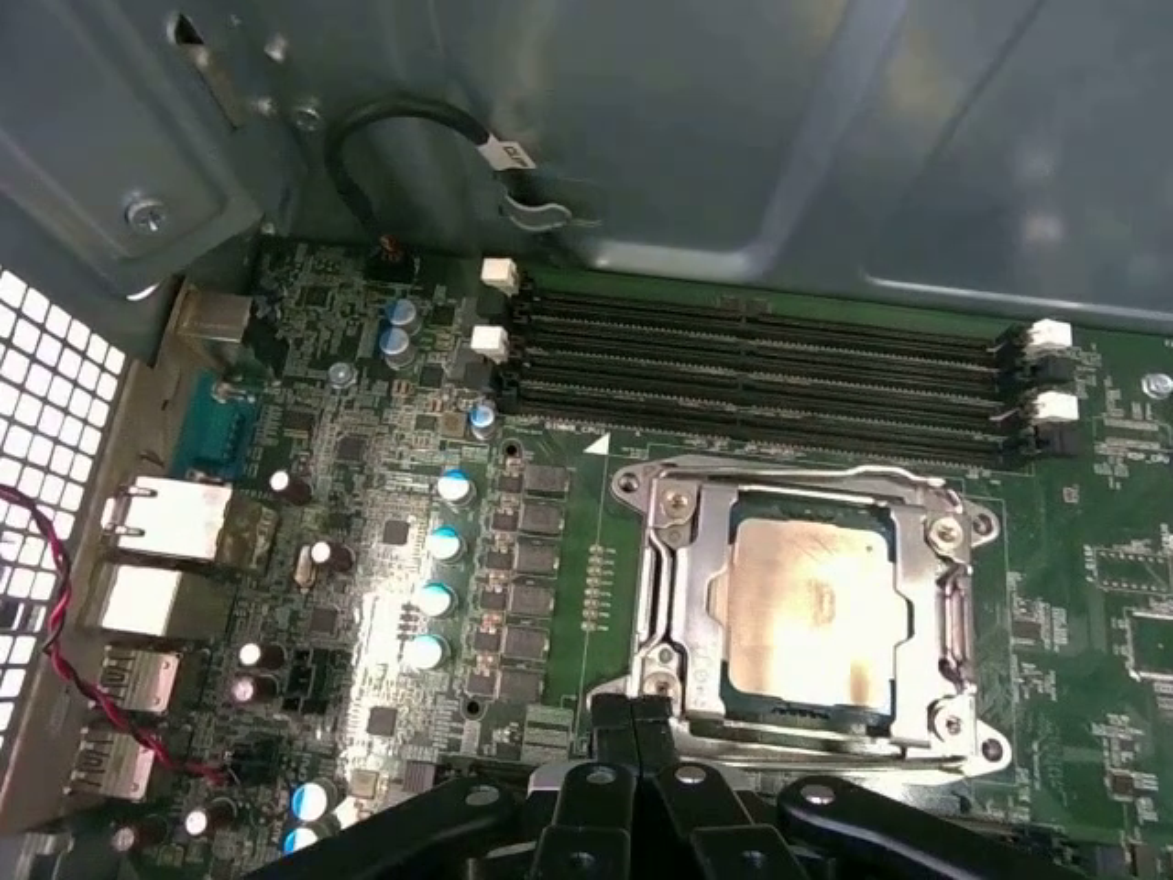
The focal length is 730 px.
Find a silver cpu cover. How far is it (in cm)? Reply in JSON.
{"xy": [836, 618], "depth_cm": 17.6}
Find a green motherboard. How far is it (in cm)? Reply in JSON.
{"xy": [1073, 591], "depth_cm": 18.7}
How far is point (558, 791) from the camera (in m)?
0.112
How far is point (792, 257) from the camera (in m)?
0.199
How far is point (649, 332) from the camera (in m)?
0.204
